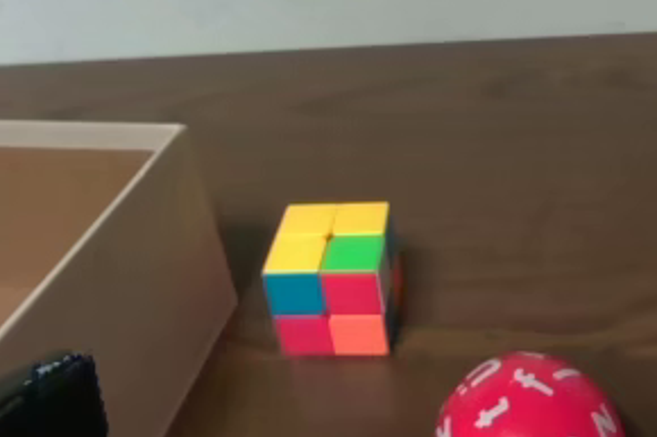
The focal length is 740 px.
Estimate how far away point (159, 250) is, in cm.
29.3
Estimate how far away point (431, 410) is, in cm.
30.2
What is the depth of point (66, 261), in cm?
23.7
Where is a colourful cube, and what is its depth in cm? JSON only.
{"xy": [331, 272], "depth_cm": 30.5}
